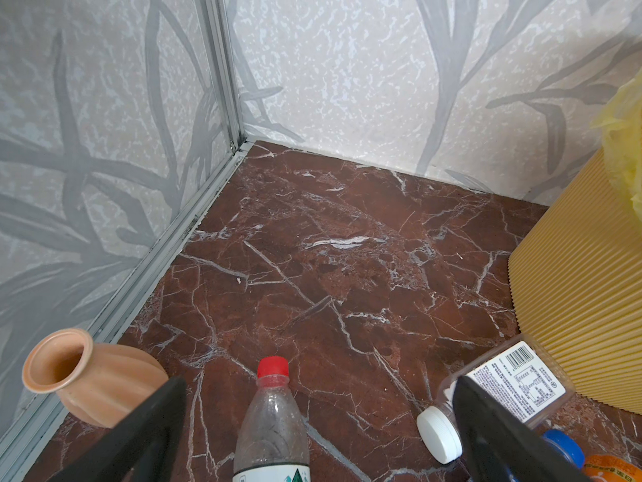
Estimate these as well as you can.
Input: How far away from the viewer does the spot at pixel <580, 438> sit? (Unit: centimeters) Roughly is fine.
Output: Roughly 28 centimeters
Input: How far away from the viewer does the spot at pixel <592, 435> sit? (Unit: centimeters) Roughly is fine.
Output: Roughly 29 centimeters
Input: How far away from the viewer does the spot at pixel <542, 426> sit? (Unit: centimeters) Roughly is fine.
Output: Roughly 29 centimeters
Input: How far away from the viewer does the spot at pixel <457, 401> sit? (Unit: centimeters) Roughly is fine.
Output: Roughly 9 centimeters
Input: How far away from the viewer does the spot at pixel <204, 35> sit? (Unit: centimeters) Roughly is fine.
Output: Roughly 43 centimeters
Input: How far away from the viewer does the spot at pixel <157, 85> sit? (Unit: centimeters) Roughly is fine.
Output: Roughly 38 centimeters
